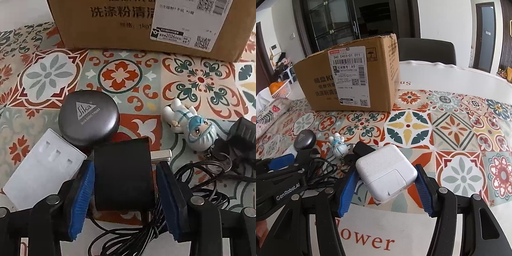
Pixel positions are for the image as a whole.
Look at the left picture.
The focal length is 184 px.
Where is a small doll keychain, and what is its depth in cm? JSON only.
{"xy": [190, 127], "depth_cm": 14.1}
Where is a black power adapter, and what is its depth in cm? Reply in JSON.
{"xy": [123, 173], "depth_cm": 12.6}
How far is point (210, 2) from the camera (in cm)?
13.9
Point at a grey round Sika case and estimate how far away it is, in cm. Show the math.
Pixel: (88, 121)
Opposite edges: (57, 119), (119, 121)
Apparent size = √((119 - 57)² + (121 - 119)²) = 62 px
Real size ≈ 5.4 cm
Depth = focal length × real size / apparent size = 184 × 5.4 / 62 = 16.0 cm
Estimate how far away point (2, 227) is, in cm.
5.6
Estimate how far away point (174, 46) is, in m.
0.20
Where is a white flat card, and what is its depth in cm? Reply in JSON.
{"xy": [45, 171], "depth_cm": 13.8}
